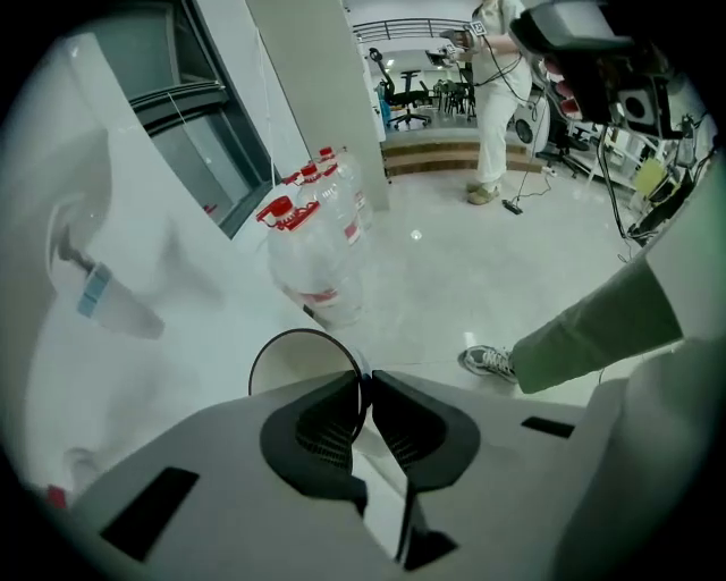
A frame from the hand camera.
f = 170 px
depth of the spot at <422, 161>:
143.5 centimetres
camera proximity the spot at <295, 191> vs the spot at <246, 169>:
the spot at <295, 191>
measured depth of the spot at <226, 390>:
13.4 centimetres
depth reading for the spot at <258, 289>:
17.2 centimetres
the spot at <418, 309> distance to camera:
69.8 centimetres
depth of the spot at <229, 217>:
82.6 centimetres
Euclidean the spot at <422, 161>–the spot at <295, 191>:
145.9 centimetres
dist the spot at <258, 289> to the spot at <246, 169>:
130.3 centimetres
